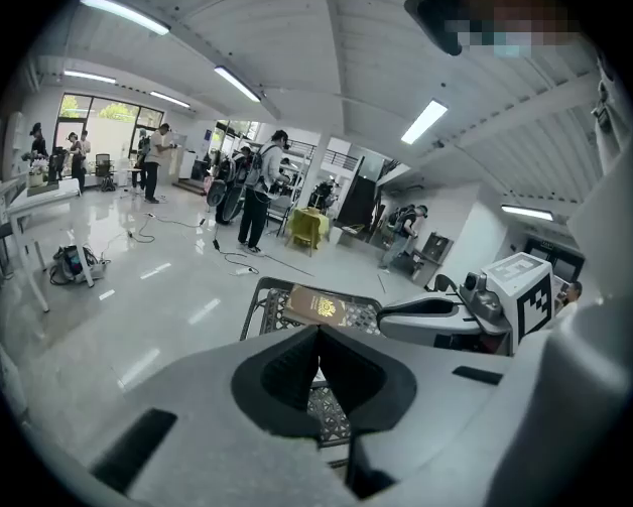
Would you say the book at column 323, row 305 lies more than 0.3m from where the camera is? yes
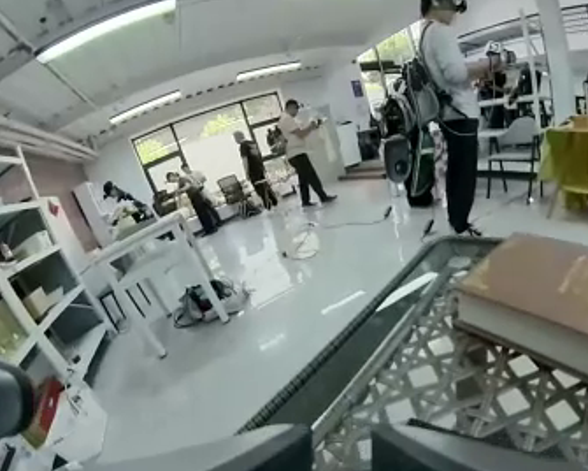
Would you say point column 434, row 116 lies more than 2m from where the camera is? no
